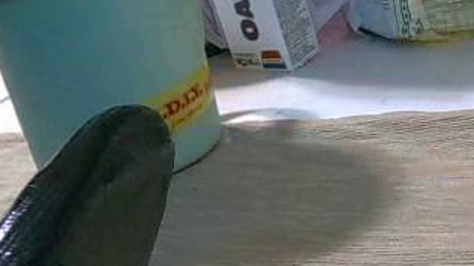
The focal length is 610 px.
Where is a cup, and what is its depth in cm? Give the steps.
Position in the image: (99, 48)
Endpoints: (9, 93), (205, 51)
Apparent size = √((205 - 9)² + (93 - 51)²) = 200 px
Actual size ≈ 7.1 cm
Depth = focal length × actual size / apparent size = 610 × 7.1 / 200 = 21.7 cm
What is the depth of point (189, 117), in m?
0.23
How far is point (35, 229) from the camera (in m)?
0.07
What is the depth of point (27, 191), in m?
0.07
